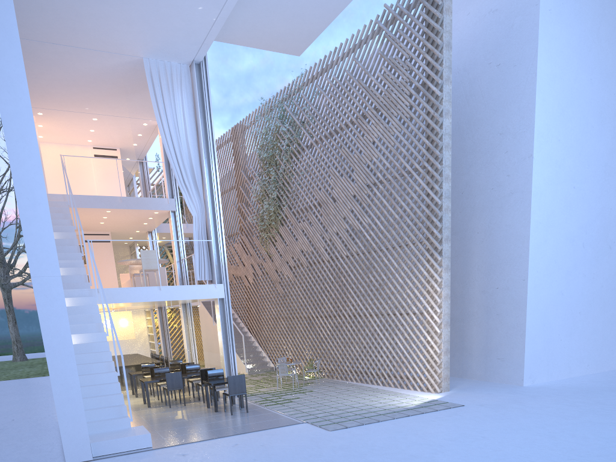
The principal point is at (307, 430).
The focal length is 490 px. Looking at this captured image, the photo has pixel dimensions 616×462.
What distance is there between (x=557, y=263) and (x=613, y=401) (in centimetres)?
192

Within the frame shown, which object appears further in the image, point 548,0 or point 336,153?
point 336,153

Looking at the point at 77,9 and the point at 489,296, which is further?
the point at 489,296

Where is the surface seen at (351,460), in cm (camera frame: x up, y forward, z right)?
(-21, 348, 30)

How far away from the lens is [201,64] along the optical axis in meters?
5.42

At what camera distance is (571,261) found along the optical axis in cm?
584

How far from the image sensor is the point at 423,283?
18.3 ft

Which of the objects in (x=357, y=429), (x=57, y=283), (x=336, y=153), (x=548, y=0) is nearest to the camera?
(x=57, y=283)

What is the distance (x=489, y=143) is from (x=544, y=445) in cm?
407

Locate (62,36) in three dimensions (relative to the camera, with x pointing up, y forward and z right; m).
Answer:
(3.80, 4.78, -2.37)

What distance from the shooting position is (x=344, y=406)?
17.3 ft

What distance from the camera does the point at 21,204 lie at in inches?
132

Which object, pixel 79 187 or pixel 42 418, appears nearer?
pixel 42 418

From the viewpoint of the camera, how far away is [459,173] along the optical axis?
619cm

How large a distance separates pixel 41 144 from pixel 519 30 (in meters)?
6.68

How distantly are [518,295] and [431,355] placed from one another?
1196 mm

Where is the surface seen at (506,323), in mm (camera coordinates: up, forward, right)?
(1276, 5922, 2379)

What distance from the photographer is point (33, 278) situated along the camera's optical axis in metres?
3.47

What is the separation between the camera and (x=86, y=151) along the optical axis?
25.6 ft

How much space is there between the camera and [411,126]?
17.5 ft

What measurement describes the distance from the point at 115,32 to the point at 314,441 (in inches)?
174

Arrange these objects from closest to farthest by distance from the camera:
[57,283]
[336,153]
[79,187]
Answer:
[57,283] → [336,153] → [79,187]

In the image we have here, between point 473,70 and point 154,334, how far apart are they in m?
7.29
